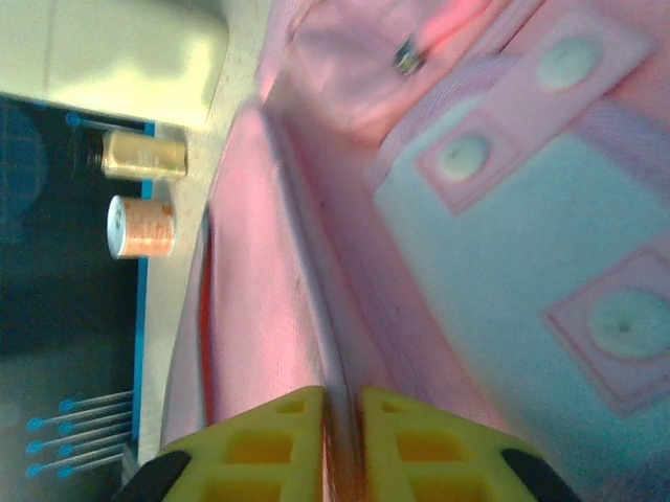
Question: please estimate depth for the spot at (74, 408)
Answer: around 631 mm

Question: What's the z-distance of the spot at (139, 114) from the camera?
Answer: around 424 mm

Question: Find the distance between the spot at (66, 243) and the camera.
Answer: around 592 mm

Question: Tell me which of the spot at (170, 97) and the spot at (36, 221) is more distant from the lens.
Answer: the spot at (36, 221)

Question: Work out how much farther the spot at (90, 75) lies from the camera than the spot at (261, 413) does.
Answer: around 295 mm

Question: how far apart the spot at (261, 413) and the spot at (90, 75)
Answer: around 412 mm

